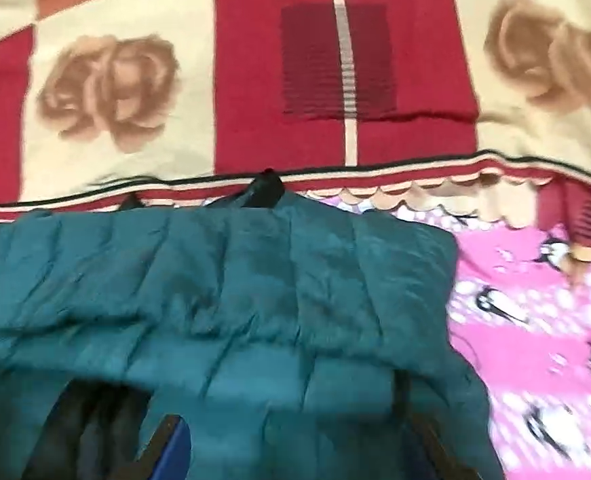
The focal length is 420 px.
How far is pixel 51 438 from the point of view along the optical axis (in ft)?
0.61

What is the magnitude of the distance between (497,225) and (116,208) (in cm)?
42.1

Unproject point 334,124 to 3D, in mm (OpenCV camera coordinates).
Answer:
(40, -121, 425)

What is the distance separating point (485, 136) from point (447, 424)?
1.011 feet

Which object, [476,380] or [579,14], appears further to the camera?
[579,14]

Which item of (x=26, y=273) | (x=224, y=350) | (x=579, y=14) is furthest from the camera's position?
(x=579, y=14)

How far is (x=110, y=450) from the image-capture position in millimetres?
185

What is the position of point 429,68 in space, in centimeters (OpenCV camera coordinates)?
(14.0, -18.7, 40.6)

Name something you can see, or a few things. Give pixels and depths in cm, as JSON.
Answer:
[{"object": "jacket", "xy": [215, 279], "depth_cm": 25.9}]

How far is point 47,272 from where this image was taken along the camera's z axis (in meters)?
0.26

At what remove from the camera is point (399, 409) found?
212mm

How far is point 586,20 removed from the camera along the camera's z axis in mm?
358

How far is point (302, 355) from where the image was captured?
226 mm

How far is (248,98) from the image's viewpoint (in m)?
0.43

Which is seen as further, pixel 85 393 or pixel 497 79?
pixel 497 79

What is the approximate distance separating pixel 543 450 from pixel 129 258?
0.31m

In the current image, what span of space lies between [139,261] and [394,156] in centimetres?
27.4

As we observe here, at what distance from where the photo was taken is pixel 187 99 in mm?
431
